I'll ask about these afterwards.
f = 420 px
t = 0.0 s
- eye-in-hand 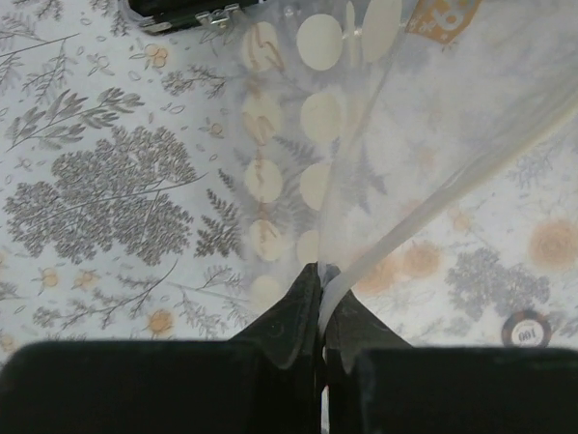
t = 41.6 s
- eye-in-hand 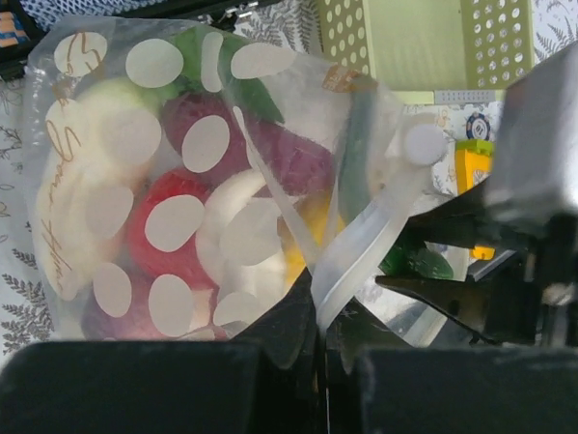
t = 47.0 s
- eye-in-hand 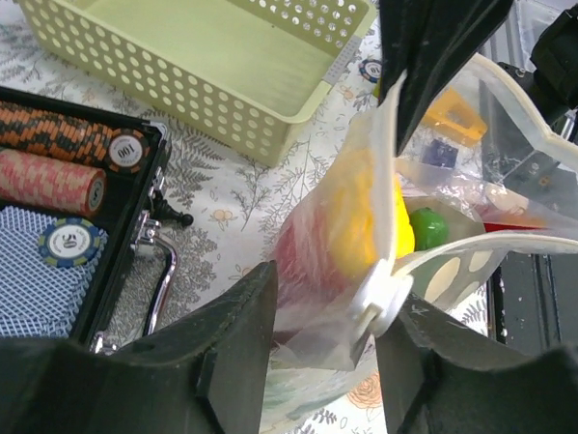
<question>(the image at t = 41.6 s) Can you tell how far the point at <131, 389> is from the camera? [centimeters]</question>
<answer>Around 3.3cm.</answer>
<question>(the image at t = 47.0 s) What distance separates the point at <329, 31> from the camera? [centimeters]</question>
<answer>Around 48.8cm.</answer>
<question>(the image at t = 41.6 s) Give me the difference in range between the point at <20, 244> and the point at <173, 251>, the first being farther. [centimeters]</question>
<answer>Around 10.3cm.</answer>
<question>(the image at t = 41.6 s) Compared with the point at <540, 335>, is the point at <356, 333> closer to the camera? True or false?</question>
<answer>True.</answer>
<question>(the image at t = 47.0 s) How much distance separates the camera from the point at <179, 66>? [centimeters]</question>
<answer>Around 35.1cm.</answer>
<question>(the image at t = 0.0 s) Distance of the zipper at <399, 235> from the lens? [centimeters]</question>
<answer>Around 31.7cm.</answer>
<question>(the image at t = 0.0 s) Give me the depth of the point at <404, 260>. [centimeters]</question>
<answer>Around 32.0cm.</answer>
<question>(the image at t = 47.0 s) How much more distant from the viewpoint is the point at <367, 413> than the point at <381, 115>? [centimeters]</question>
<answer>Around 18.1cm.</answer>
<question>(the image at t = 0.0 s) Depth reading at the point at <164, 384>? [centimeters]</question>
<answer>Around 3.3cm.</answer>
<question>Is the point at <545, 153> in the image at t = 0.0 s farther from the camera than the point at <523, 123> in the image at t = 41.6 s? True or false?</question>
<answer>True.</answer>
